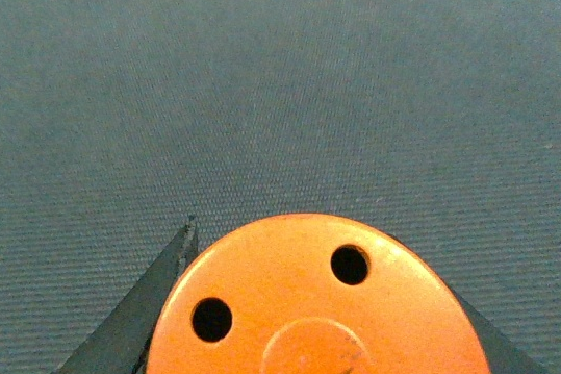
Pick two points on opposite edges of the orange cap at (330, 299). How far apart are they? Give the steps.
Actual size ≈ 4.5 cm
Endpoints: (168, 299), (455, 299)
Size in pixels = 455 − 168 = 287 px
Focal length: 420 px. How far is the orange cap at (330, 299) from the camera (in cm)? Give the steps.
Distance = focal length × actual size ÷ size in pixels = 420 × 4.5 ÷ 287 = 6.6 cm
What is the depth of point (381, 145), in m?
0.195
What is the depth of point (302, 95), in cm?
21.5
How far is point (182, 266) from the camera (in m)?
0.078
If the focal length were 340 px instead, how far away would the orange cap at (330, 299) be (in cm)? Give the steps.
Distance = focal length × actual size ÷ size in pixels = 340 × 4.5 ÷ 287 = 5.3 cm
